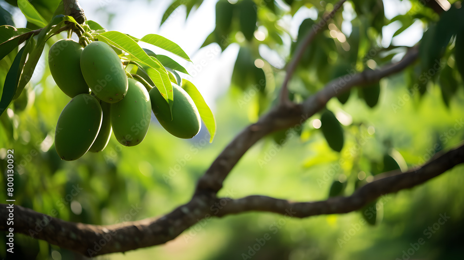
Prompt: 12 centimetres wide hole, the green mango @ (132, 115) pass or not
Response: Yes

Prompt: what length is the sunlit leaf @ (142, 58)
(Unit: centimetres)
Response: 14.2 centimetres

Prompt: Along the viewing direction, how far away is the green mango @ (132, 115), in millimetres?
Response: 654 millimetres

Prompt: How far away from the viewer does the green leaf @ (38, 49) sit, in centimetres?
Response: 63.3 centimetres

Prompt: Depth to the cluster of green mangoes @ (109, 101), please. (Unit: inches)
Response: 25.5 inches

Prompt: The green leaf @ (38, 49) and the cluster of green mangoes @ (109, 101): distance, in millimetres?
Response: 126 millimetres

